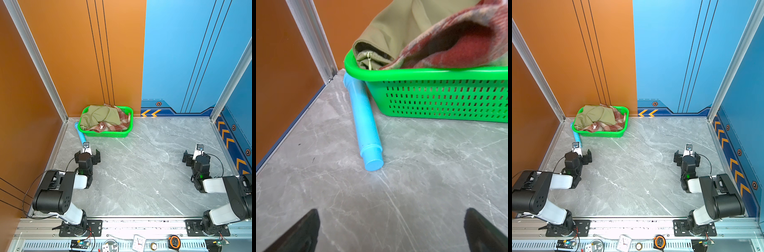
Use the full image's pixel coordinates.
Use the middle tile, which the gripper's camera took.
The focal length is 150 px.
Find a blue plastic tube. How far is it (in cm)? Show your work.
Position in the image: (364, 116)
Edge pixels: (354, 123), (374, 118)
Size in pixels = √((374 − 354)² + (123 − 118)²) = 21 px
True size ≈ 3.0 cm
Depth = focal length × true size / size in pixels = 150 × 3.0 / 21 = 21.4 cm
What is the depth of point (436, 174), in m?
0.191
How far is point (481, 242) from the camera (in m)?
0.079
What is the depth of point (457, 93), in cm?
19.3
